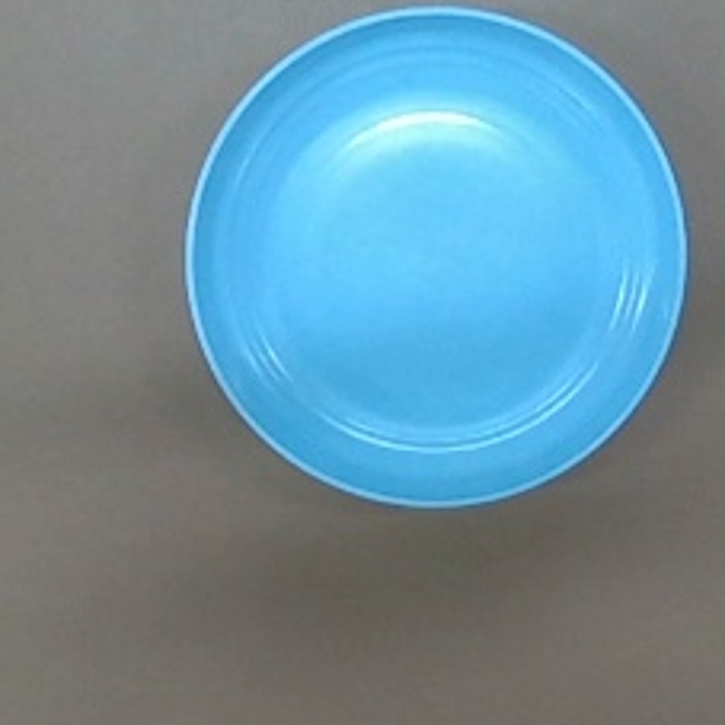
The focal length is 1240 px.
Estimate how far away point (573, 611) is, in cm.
55.4
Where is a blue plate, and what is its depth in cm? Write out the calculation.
Position in the image: (435, 260)
Opposite edges: (437, 7), (437, 506)
Apparent size = 506 - 7 = 499 px
True size ≈ 19.7 cm
Distance from the camera = focal length · true size / apparent size = 1240 · 19.7 / 499 = 49.0 cm
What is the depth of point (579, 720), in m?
0.569
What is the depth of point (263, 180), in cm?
49.3
